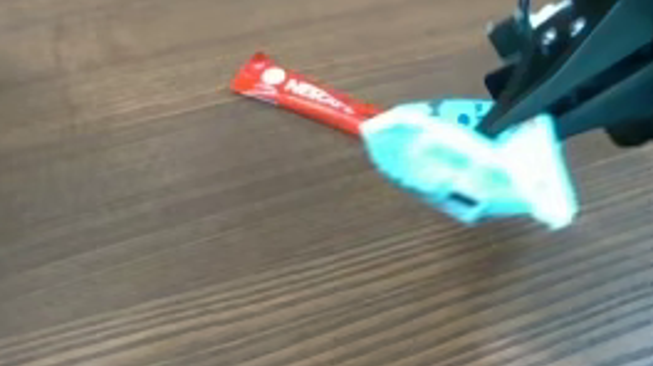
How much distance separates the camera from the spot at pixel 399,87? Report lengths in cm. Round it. roughly 52 centimeters
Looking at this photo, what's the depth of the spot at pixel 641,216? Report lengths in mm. roughly 479 millimeters
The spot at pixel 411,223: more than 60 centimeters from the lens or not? no
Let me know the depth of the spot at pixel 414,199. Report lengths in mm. roughly 468 millimeters
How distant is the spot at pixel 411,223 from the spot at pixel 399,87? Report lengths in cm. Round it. roughly 11 centimeters
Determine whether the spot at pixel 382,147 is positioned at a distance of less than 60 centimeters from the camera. yes
